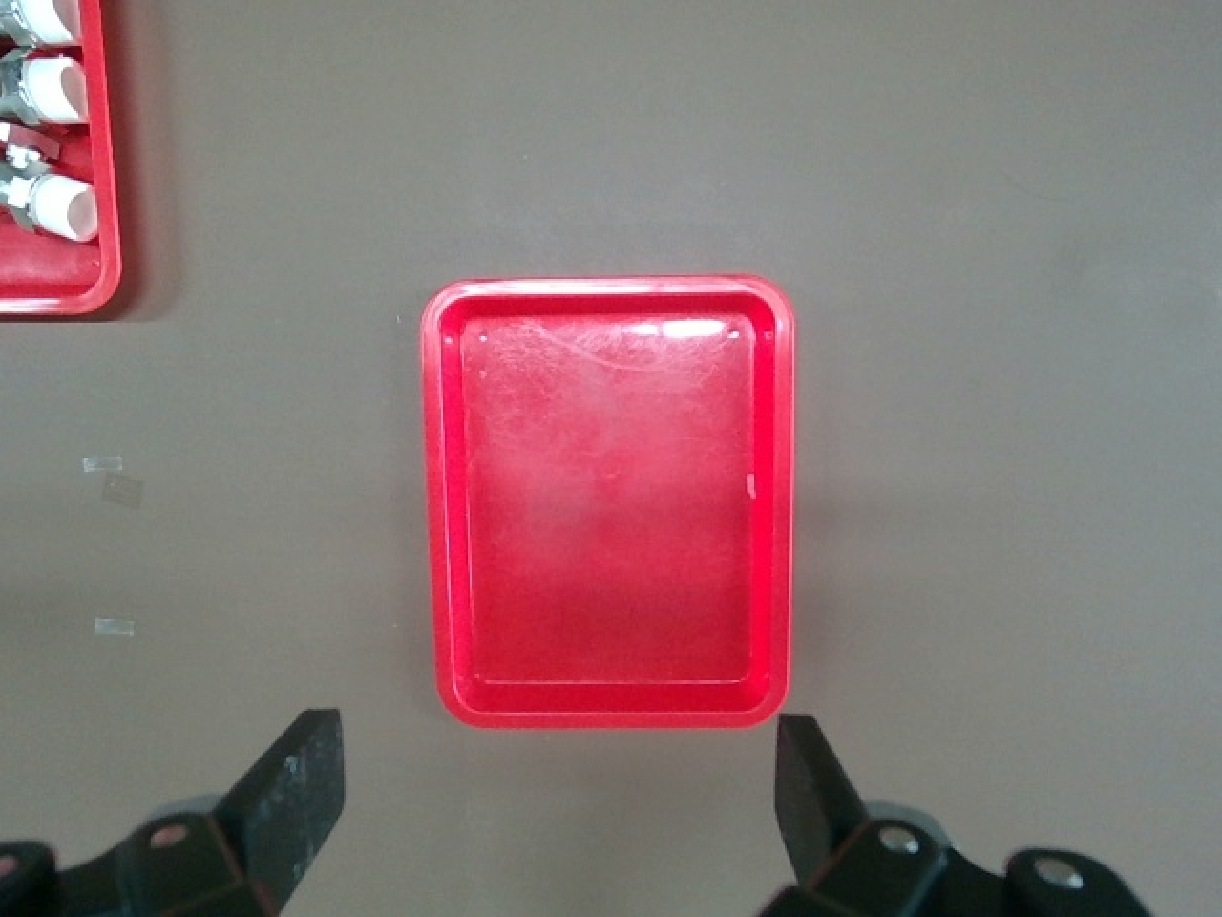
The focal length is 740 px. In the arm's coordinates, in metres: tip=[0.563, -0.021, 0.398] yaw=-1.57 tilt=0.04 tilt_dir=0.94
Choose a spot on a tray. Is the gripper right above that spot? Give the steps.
Tray: pixel (602, 516)
Where the gripper would land: (615, 492)
Offset right in the image ≈ -0.011 m
Offset up in the image ≈ -0.018 m
Image right, in the arm's axes = (cos(yaw), sin(yaw)) = (cos(-1.57), sin(-1.57)) = (0.001, -1.000)
Image up, in the arm's axes = (-sin(yaw), cos(yaw)) = (1.000, 0.001)
Move = offset right × image right + offset up × image up = -0.011 × (0.001, -1.000) + (-0.018) × (1.000, 0.001) = (-0.018, 0.011) m
New position = tip + move = (0.563, -0.021) + (-0.018, 0.011) = (0.545, -0.010) m
Distance to move = √((-0.018)² + 0.011²) = 0.021 m
Lined up (within 0.02 m)? 0.021 ≥ 0.02, so no
